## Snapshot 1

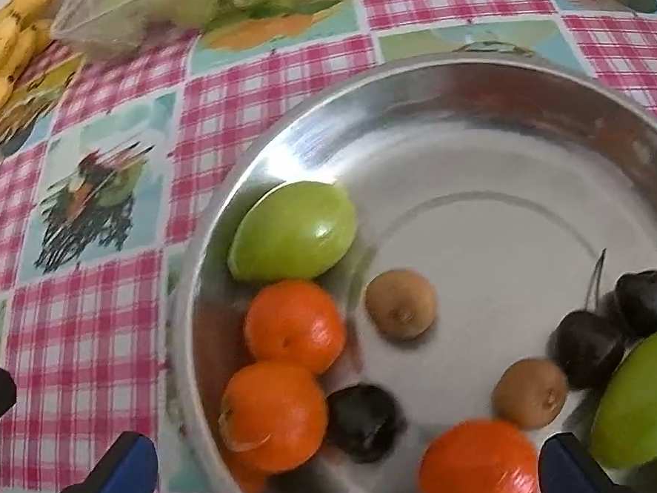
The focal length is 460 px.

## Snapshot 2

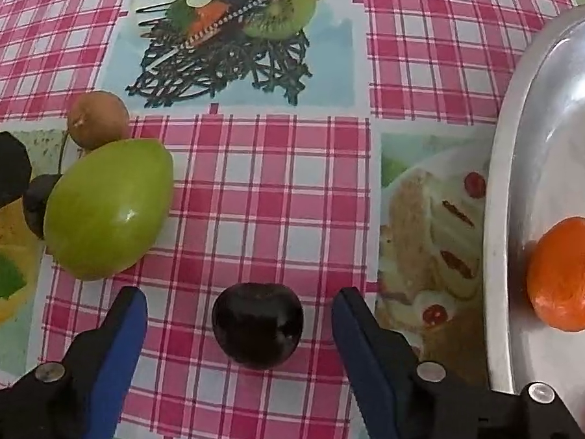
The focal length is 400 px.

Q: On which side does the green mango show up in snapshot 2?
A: Left
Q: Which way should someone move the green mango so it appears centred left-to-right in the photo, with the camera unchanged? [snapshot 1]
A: Left
